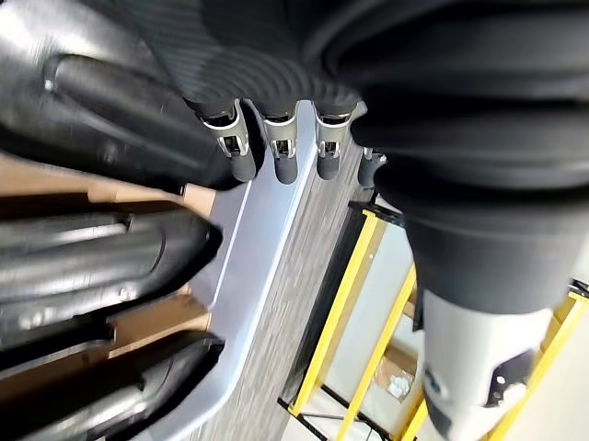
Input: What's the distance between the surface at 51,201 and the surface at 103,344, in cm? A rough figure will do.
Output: I'd say 16 cm.
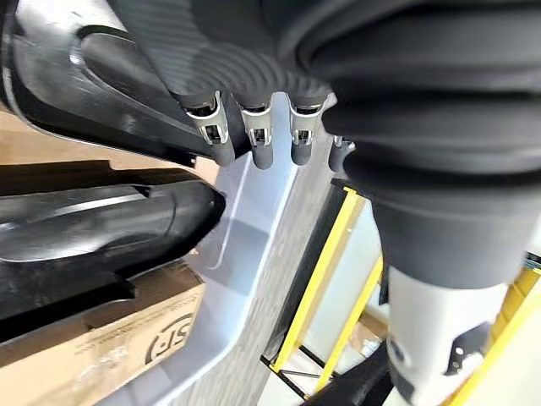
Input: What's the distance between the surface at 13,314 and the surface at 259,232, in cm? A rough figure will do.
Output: I'd say 32 cm.
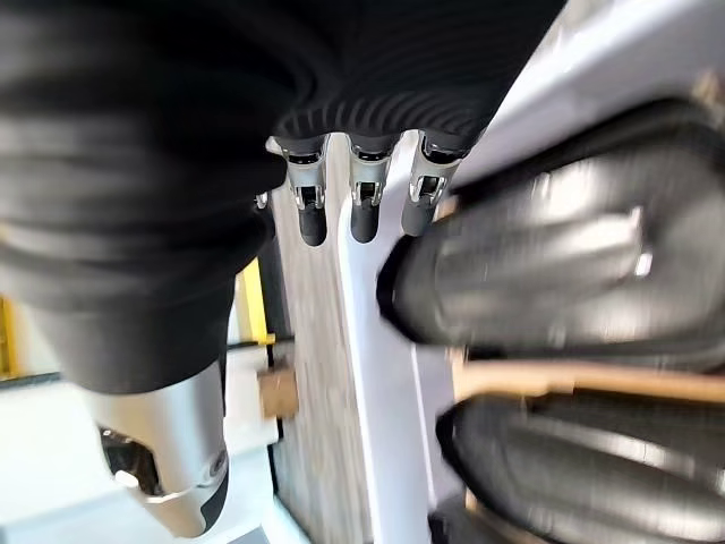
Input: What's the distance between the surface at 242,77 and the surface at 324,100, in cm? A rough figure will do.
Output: I'd say 2 cm.
